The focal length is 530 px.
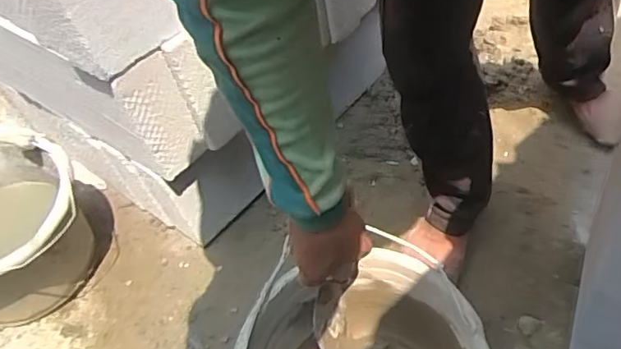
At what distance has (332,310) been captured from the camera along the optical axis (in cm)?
69.0

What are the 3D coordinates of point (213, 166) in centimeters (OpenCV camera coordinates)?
(-14.7, -1.6, 89.8)

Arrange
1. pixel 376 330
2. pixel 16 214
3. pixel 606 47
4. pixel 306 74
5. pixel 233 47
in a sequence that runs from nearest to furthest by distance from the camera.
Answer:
pixel 233 47, pixel 306 74, pixel 376 330, pixel 606 47, pixel 16 214

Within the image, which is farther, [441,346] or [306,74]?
[441,346]

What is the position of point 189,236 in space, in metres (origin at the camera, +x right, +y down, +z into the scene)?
(-0.199, 0.103, 0.980)

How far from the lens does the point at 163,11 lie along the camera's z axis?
2.245 ft

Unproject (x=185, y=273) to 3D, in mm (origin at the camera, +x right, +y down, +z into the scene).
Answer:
(-201, 165, 964)

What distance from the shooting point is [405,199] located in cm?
96.2

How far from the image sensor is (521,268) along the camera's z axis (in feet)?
2.753

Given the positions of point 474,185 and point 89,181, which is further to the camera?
point 89,181

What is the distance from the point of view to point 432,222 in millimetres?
872

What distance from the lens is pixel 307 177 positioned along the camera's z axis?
470mm

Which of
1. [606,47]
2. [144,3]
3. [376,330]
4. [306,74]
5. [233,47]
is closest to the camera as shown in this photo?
[233,47]

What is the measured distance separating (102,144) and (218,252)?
0.256m

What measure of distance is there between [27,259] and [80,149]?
23.4 cm

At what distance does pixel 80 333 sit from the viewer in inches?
37.01

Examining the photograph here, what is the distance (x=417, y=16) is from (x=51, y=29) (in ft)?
1.350

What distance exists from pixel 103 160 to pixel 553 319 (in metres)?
0.768

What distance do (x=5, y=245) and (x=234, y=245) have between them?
0.386 meters

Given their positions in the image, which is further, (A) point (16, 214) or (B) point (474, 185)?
(A) point (16, 214)

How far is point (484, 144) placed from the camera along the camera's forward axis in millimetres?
809

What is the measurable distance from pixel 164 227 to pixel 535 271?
2.154 feet

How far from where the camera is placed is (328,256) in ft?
1.776
